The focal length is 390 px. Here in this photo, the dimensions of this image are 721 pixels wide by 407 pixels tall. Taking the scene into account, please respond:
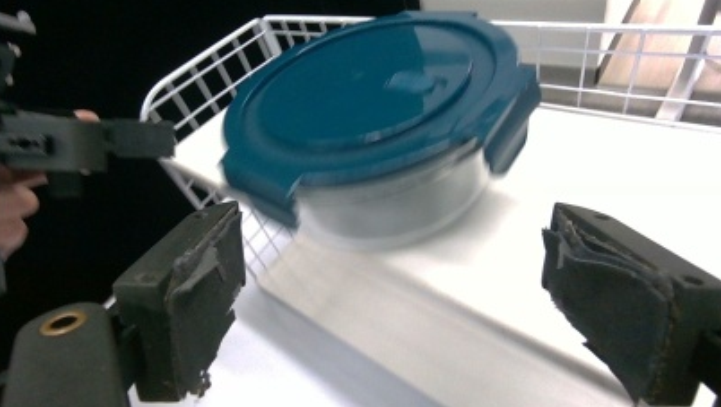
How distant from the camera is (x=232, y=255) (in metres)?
0.089

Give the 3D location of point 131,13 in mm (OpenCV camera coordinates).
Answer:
(-278, -231, 468)

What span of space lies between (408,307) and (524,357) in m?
0.111

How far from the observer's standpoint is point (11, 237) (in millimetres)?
233

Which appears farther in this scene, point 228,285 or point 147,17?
point 147,17

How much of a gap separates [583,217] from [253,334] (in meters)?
0.403

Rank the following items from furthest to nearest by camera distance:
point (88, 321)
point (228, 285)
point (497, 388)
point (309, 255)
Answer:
1. point (309, 255)
2. point (497, 388)
3. point (228, 285)
4. point (88, 321)

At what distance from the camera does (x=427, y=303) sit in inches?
14.91

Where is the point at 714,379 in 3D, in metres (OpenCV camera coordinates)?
(0.057, 0.028, 0.062)

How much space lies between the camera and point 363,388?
0.354 metres

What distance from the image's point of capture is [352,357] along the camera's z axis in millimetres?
377

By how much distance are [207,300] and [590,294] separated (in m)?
0.079

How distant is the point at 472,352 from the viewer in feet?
1.102

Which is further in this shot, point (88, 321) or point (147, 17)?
point (147, 17)

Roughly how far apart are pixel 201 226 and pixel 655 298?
8.7 centimetres

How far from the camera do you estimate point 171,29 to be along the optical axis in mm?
500

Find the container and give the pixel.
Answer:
(384,122)

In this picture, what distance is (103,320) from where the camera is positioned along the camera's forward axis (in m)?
0.062
